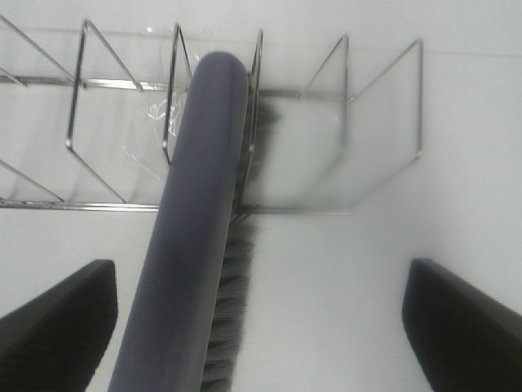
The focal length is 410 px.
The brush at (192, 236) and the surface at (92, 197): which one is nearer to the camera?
The brush at (192, 236)
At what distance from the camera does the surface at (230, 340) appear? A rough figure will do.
~255 millimeters
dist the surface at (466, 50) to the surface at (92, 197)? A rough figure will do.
~286 millimeters
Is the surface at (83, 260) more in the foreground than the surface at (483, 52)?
Yes
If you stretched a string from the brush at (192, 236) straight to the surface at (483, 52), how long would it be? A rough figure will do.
~270 millimeters
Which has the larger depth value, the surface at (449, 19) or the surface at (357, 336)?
The surface at (449, 19)
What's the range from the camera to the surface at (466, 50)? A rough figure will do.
~308 millimeters
